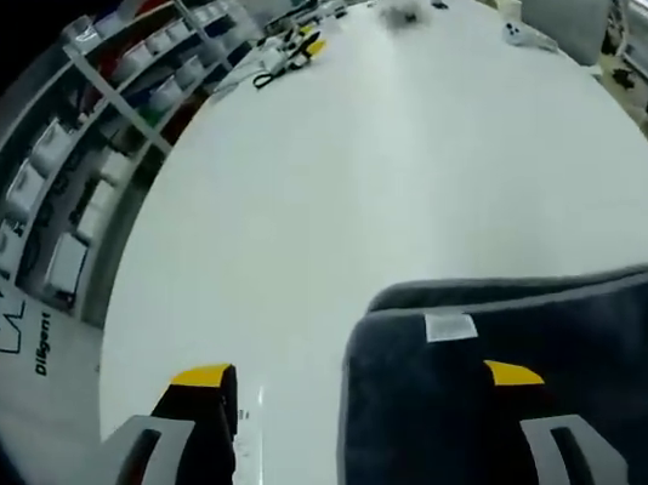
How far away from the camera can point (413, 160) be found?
27.9 cm

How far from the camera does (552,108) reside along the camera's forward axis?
218mm

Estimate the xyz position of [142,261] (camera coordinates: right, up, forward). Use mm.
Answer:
(-430, -38, 498)

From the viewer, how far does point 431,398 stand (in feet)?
0.465

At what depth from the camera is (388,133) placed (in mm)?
317

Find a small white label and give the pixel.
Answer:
(449, 326)

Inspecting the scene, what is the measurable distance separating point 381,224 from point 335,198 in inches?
2.84

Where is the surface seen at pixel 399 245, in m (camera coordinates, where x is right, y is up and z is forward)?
(0.072, -0.003, 0.239)

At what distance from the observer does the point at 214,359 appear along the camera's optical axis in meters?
0.278

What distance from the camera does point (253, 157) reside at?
44.2 centimetres

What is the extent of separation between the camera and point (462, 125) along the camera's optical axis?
0.271m

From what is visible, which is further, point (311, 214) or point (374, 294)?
point (311, 214)

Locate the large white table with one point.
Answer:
(421, 169)

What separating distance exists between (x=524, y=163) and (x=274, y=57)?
2.194 feet

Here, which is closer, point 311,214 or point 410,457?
point 410,457

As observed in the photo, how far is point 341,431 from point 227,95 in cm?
99.8

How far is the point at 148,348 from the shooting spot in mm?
355

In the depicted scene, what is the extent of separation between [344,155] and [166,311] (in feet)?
1.220

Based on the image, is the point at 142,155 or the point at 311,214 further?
the point at 142,155
